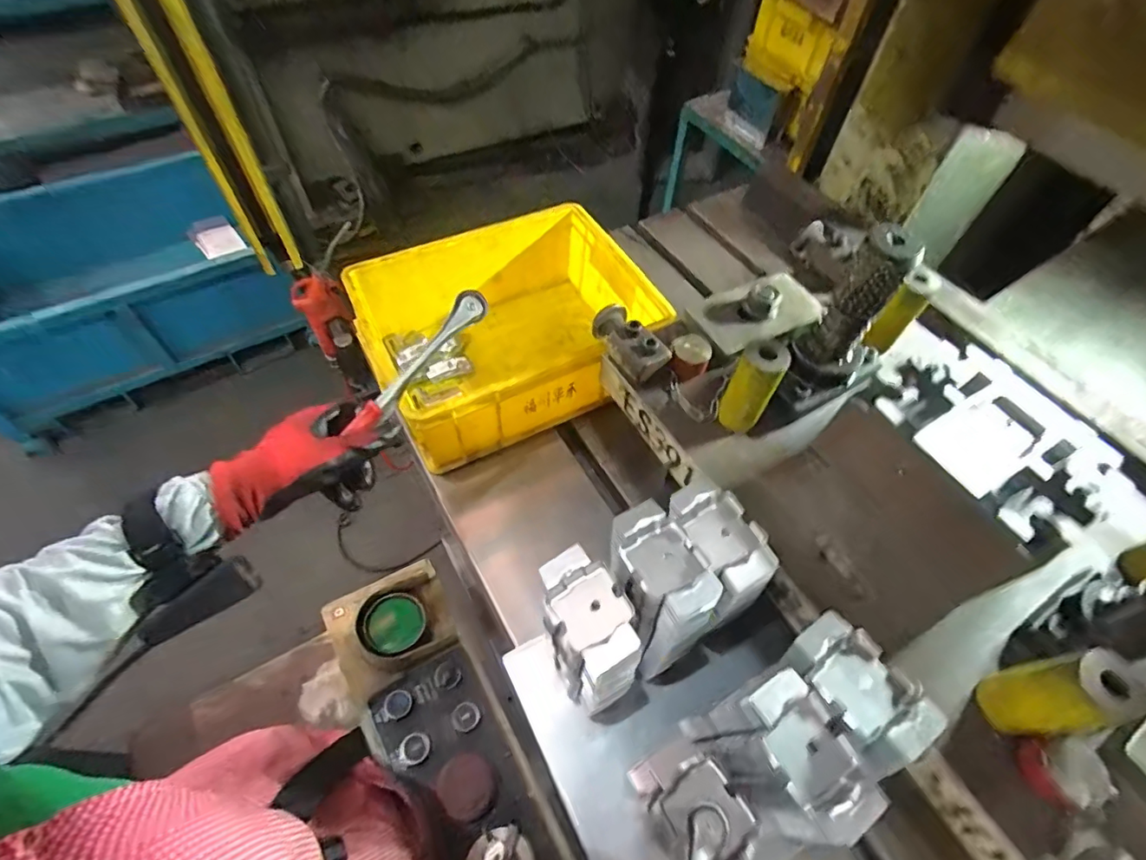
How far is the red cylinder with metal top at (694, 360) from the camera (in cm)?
56.1
